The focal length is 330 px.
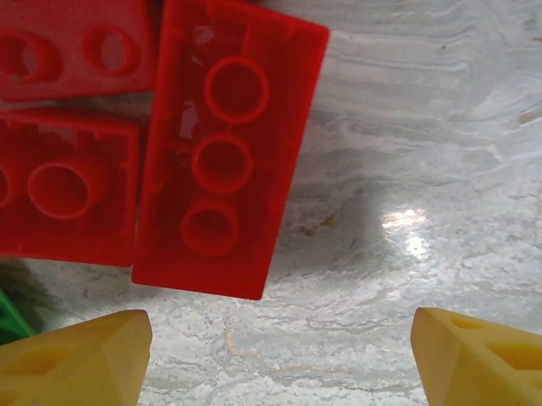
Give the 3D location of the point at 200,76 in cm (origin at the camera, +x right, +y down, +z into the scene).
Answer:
(-1.7, -2.9, 7.5)

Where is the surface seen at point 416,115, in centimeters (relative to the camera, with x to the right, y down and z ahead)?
(4.1, -2.6, 9.6)

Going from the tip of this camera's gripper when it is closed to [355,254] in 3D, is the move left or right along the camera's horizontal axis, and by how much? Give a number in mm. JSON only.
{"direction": "right", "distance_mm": 25}

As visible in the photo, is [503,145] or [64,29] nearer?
[64,29]

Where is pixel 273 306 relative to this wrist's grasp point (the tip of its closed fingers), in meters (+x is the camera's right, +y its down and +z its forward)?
(-0.002, 0.000, 0.019)

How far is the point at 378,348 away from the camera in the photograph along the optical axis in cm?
12.4

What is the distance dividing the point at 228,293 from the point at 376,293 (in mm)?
58

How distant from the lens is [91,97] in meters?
0.084

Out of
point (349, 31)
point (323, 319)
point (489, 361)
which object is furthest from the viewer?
point (323, 319)

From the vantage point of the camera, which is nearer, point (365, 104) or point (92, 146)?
point (92, 146)

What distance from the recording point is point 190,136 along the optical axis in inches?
3.14

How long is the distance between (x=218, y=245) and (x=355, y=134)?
0.051 m

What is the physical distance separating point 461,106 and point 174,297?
10.6 cm

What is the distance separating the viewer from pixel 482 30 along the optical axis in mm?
90

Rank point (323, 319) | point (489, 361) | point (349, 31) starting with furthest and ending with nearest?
1. point (323, 319)
2. point (349, 31)
3. point (489, 361)

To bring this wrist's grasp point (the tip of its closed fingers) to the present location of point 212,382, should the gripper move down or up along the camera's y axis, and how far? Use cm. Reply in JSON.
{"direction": "down", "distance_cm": 3.0}

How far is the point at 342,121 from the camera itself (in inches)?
3.72

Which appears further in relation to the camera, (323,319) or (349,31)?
(323,319)

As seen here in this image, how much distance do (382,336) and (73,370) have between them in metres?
0.100

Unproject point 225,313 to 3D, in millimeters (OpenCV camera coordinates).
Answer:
(-17, 37, 111)

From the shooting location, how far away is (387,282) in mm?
114

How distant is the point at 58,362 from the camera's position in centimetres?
6.8

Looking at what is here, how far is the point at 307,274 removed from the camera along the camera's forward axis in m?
0.110

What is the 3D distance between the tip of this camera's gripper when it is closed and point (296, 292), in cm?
2.0

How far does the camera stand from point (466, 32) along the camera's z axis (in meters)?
0.090

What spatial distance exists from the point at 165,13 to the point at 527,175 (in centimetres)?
11.5
